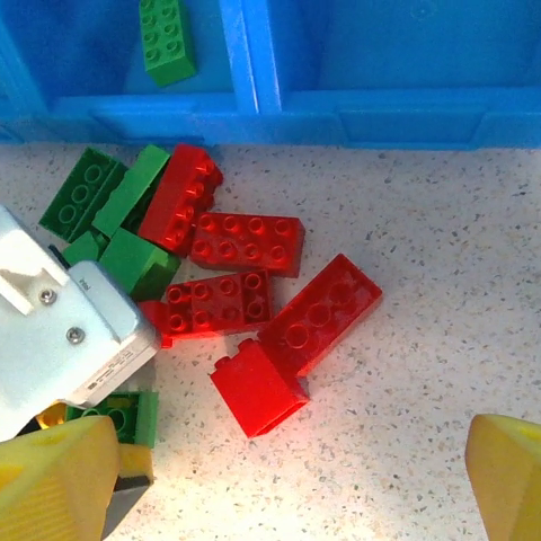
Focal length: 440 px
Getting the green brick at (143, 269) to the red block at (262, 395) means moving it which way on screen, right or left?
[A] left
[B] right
[B] right
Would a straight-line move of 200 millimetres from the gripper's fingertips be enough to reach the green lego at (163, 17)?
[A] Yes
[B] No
[B] No
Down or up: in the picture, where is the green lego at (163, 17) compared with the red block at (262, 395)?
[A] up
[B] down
[A] up
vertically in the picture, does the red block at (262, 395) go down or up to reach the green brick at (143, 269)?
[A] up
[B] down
[A] up
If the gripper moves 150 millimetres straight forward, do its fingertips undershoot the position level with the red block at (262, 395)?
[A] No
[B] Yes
[A] No
